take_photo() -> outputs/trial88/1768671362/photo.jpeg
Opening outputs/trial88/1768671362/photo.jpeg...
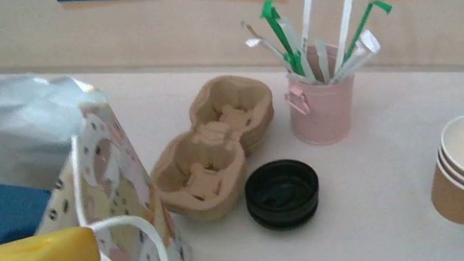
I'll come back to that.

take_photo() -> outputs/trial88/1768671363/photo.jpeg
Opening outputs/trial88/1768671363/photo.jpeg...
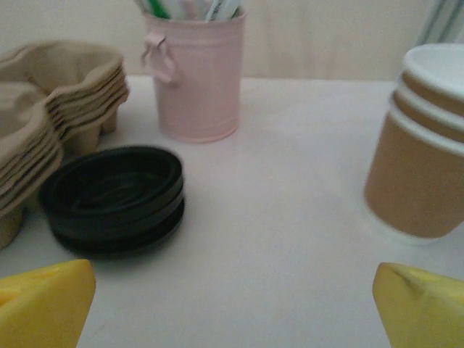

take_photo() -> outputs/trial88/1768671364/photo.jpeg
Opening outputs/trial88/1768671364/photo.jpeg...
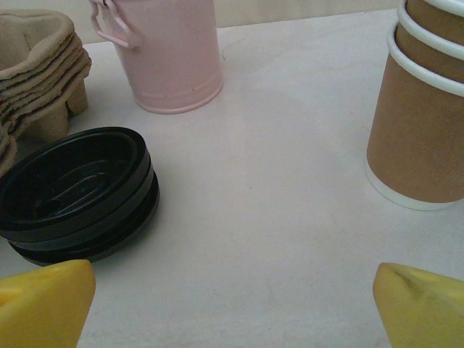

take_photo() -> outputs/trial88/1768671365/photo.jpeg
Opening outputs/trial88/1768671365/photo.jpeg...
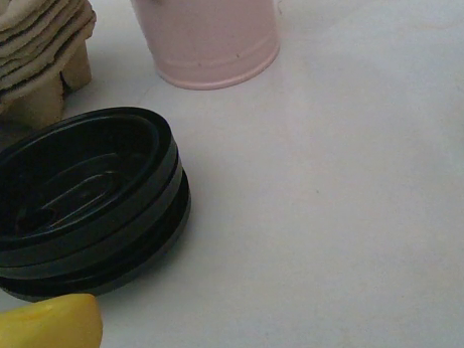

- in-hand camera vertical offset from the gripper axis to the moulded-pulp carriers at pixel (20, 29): up: 4.9 centimetres
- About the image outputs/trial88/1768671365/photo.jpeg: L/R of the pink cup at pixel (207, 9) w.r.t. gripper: left
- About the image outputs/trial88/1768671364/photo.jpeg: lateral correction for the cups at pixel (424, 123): right: 8.9 centimetres
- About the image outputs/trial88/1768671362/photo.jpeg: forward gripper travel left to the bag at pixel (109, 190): 13.6 centimetres
